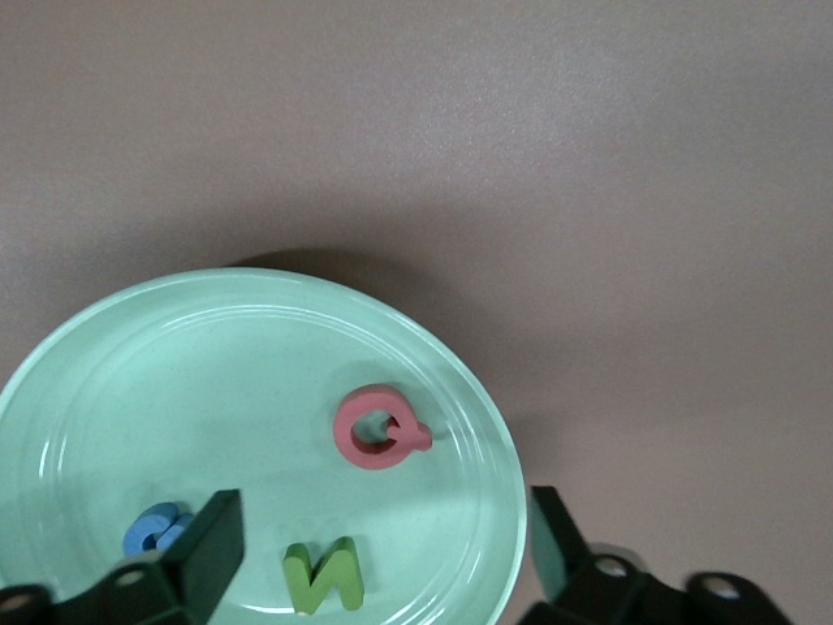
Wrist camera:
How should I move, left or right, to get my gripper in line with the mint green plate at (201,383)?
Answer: Left
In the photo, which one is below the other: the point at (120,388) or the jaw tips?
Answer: The jaw tips
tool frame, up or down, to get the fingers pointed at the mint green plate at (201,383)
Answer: Up
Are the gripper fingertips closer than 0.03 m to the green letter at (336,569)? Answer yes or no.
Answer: No
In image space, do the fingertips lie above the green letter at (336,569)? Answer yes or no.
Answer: Yes
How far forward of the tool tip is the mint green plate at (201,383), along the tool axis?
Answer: ~3.3 cm
